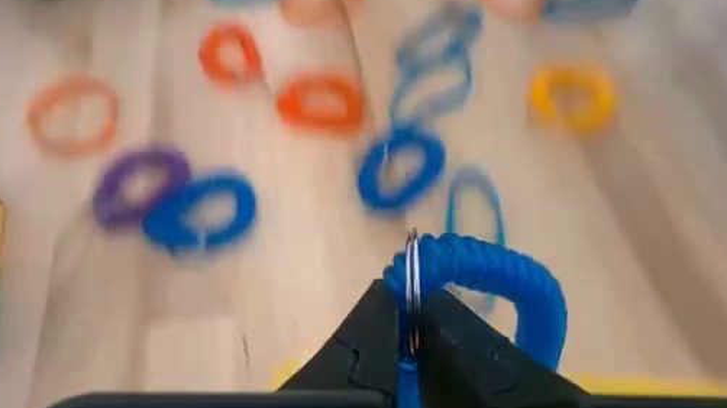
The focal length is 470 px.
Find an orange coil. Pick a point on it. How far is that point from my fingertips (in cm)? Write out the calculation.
Where the fingertips would meet: at (413, 297), depth ≈ 10.9 cm
Orange coil: at (78, 86), depth ≈ 31.3 cm
Ahead = object depth - fingertip depth = 31.3 - 10.9 = 20.4 cm
Right of the fingertips ≈ -20.5 cm
Down from the fingertips ≈ -10.7 cm
Distance = sqrt(ahead^2 + right^2 + down^2) = sqrt(20.4^2 + (-20.5)^2 + (-10.7)^2) = 30.8 cm
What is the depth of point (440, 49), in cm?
32.1
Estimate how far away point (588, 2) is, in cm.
34.6
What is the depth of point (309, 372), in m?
0.063
